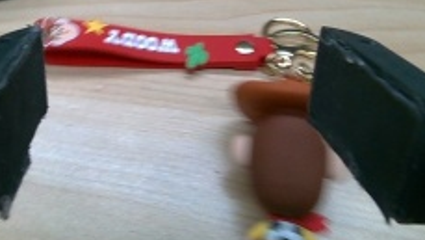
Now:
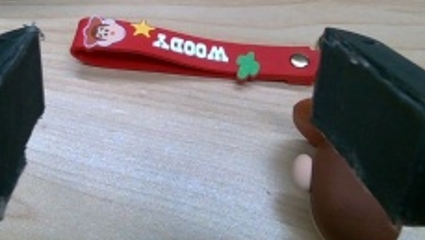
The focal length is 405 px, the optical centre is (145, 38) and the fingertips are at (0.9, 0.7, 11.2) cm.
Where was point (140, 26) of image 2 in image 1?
[93, 24]
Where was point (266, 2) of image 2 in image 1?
out of view
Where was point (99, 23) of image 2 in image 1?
[53, 23]
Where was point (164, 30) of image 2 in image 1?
[117, 26]
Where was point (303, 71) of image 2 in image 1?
[248, 57]
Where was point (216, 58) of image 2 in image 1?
[166, 50]
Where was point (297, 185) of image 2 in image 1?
[241, 162]
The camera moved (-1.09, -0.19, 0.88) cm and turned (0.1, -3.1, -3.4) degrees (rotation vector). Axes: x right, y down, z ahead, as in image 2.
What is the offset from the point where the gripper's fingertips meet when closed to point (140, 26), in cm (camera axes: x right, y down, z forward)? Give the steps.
Same point in image 1: (93, 24)
Lens distortion: small
With the camera's turn undone = (93, 24) rotated by (-0.1, 3.1, 3.4) degrees = (116, 22)
Parallax in x = 116 − 140 = -24 px
Pixels from centre = 116 − 145 = -29 px
Depth = (focal length × move right − pixels from centre × move ahead) / parallax = (405 × (-1.09) − (-29) × 0.88) / (-24) = (-441.45 − (-25.52)) / (-24) = -415.93 / (-24) = 17.3 cm
Right of the camera = (x − centre x) × depth / focal length = (140 − 145) × 17.3 / 405 = -0.2 cm
Down from the camera = (y − centre y) × depth / focal length = (26 − 38) × 17.3 / 405 = -0.5 cm
From the fingertips = (right, down, depth) − fingertips = (-0.2, -0.5, 17.3) − (0.9, 0.7, 11.2) = (-1.1, -1.2, 6.1) cm
If I closed now, would that point be between the fingertips? no
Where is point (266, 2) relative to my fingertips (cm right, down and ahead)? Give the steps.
Same point in image 1: out of view, so can't triangulate
Estimated depth ≈ 20.5 cm
Right of the camera = (x − centre x) × depth / focal length = (266 − 145) × 20.5 / 405 = 6.1 cm
Down from the camera = (y − centre y) × depth / focal length = (2 − 38) × 20.5 / 405 = -1.8 cm
From the fingertips = (right, down, depth) − fingertips = (6.1, -1.8, 20.5) − (0.9, 0.7, 11.2) = (5.2, -2.5, 9.3) cm
If I closed now, would that point be between the fingertips? no
